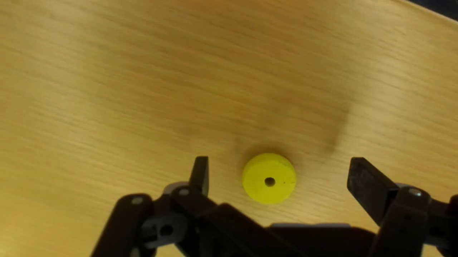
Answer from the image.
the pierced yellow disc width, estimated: 3.6 centimeters
